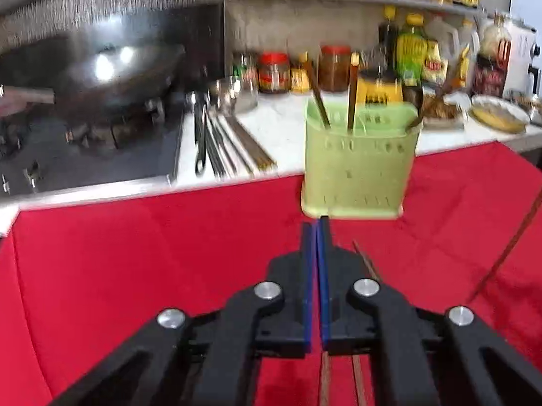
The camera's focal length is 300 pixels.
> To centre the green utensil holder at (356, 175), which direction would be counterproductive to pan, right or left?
Left
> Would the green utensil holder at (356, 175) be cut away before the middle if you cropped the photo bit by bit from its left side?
No
